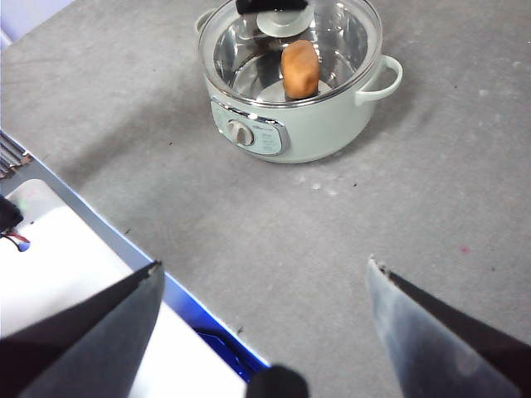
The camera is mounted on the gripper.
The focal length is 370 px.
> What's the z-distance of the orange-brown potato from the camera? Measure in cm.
50.4 cm
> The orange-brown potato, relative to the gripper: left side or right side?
Right
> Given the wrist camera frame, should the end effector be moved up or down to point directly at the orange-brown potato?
Up
